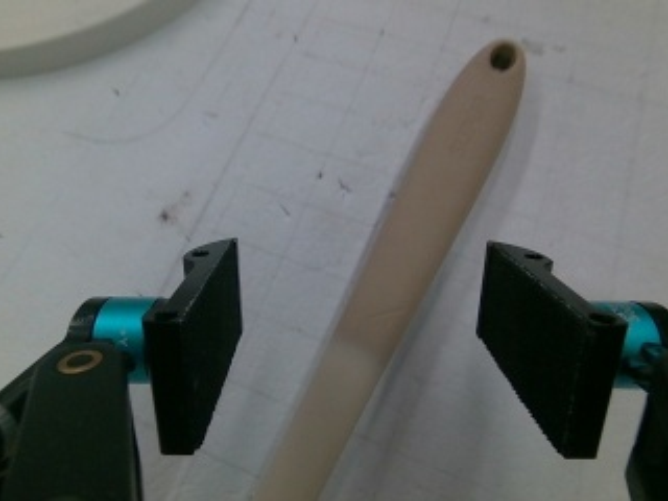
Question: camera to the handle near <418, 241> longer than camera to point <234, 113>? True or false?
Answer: false

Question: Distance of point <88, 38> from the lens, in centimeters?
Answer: 16.7

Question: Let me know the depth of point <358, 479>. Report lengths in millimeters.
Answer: 117

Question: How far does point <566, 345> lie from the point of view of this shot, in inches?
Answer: 2.7

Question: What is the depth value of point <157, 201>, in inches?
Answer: 5.9

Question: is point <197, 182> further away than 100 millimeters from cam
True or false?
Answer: true

